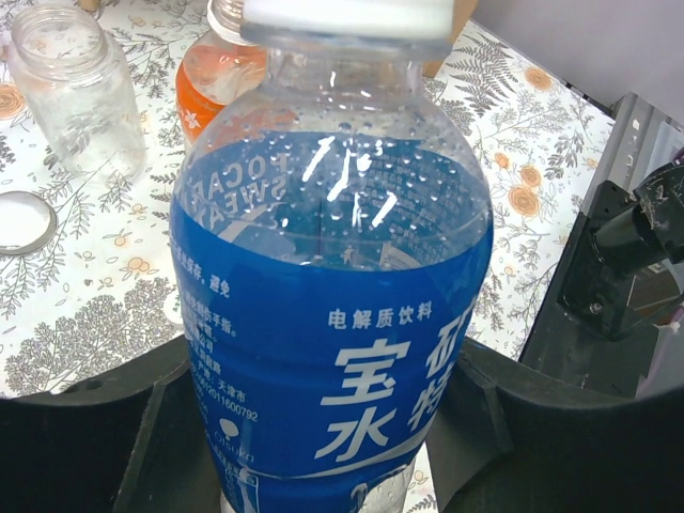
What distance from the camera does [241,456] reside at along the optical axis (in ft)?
0.26

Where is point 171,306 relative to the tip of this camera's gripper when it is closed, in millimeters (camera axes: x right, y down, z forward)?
(-129, 19, 187)

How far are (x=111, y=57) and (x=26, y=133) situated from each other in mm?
149

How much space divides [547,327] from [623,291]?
11.3cm

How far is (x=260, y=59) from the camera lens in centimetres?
20.6

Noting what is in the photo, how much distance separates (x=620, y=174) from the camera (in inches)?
21.03

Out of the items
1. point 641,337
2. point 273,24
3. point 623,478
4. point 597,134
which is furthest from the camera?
point 597,134

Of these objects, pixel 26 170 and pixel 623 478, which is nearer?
pixel 623 478

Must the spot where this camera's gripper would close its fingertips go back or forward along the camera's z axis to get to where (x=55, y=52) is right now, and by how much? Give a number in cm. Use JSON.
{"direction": "forward", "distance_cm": 11.2}

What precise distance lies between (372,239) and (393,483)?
6.1 cm

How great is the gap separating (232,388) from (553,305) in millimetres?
432

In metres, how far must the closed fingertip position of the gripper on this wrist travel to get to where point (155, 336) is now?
0.23

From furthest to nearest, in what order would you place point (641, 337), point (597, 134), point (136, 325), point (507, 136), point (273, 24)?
point (597, 134) → point (507, 136) → point (641, 337) → point (136, 325) → point (273, 24)

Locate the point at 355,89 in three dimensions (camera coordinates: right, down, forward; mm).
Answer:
(4, -28, 69)

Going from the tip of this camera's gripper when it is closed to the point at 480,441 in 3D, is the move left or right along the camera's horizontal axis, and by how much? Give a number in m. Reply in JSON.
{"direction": "right", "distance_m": 0.029}

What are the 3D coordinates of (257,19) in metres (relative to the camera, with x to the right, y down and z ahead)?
(-0.012, -0.038, 0.066)

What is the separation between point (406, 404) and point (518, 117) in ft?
1.81

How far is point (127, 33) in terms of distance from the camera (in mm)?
433

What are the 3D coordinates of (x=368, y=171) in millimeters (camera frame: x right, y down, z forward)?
(5, -13, 64)

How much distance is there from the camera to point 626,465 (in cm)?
4.4

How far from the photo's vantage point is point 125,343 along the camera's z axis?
0.32m

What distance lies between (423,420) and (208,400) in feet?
0.14

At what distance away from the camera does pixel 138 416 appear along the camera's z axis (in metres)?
0.07

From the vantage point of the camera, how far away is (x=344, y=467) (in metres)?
0.08

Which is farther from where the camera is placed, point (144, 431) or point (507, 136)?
point (507, 136)

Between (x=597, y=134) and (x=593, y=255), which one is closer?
(x=593, y=255)

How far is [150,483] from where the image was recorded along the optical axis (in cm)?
7.2
